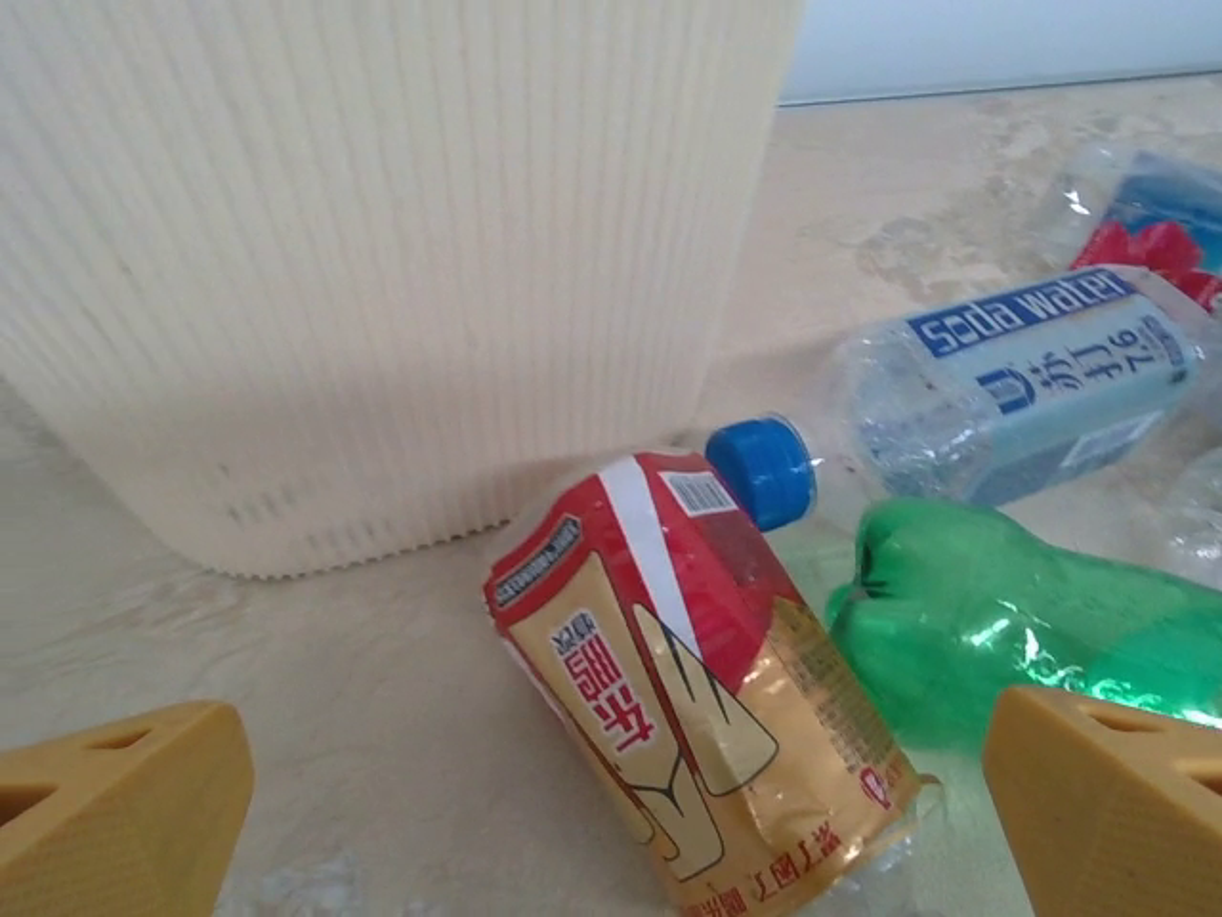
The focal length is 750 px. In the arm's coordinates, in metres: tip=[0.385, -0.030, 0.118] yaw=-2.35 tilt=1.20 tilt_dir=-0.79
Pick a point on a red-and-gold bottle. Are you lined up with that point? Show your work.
Red-and-gold bottle: at (697, 709)
Going straight down, the gripper lands at: (598, 905)
Offset right in the picture ≈ 0.018 m
Offset up in the picture ≈ 0.022 m
Picture right, in the arm's axes = (cos(yaw), sin(yaw)) = (cos(-2.35), sin(-2.35)) = (-0.703, -0.711)
Picture up, in the arm's axes = (-sin(yaw), cos(yaw)) = (0.711, -0.703)
Move = offset right × picture right + offset up × picture up = 0.018 × (-0.703, -0.711) + 0.022 × (0.711, -0.703) = (0.003, -0.028) m
Goal = tip + move = (0.385, -0.030) + (0.003, -0.028) = (0.388, -0.058) m
Distance to move = √(0.003² + (-0.028)²) = 0.028 m
Lined up (within 0.02 m)? 0.028 ≥ 0.02, so no
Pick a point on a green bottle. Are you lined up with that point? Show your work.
Green bottle: at (993, 621)
Going straight down, the gripper lands at: (598, 905)
Offset right in the picture ≈ 0.086 m
Offset up in the picture ≈ 0.044 m
Picture right, in the arm's axes = (cos(yaw), sin(yaw)) = (cos(-2.35), sin(-2.35)) = (-0.703, -0.711)
Picture up, in the arm's axes = (-sin(yaw), cos(yaw)) = (0.711, -0.703)
Move = offset right × picture right + offset up × picture up = 0.086 × (-0.703, -0.711) + 0.044 × (0.711, -0.703) = (-0.029, -0.092) m
Goal = tip + move = (0.385, -0.030) + (-0.029, -0.092) = (0.356, -0.122) m
Distance to move = √((-0.029)² + (-0.092)²) = 0.096 m
Lined up (within 0.02 m)? 0.096 ≥ 0.02, so no
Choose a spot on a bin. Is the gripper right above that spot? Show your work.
Bin: at (380, 266)
Going straight down, the gripper lands at: (598, 905)
Offset right in the picture ≈ -0.045 m
Offset up in the picture ≈ 0.089 m
Picture right, in the arm's axes = (cos(yaw), sin(yaw)) = (cos(-2.35), sin(-2.35)) = (-0.703, -0.711)
Picture up, in the arm's axes = (-sin(yaw), cos(yaw)) = (0.711, -0.703)
Move = offset right × picture right + offset up × picture up = -0.045 × (-0.703, -0.711) + 0.089 × (0.711, -0.703) = (0.095, -0.031) m
Goal = tip + move = (0.385, -0.030) + (0.095, -0.031) = (0.480, -0.061) m
Distance to move = √(0.095² + (-0.031)²) = 0.100 m
Lined up (within 0.02 m)? 0.100 ≥ 0.02, so no
